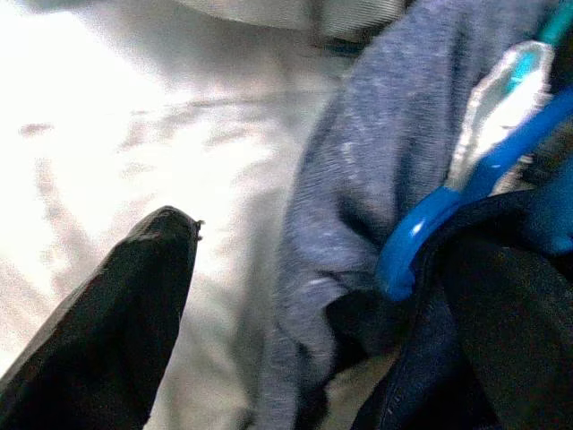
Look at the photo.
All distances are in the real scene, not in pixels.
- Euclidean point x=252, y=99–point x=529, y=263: 16 cm
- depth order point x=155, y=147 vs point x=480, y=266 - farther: point x=155, y=147
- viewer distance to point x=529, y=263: 7 cm
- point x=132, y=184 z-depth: 18 cm
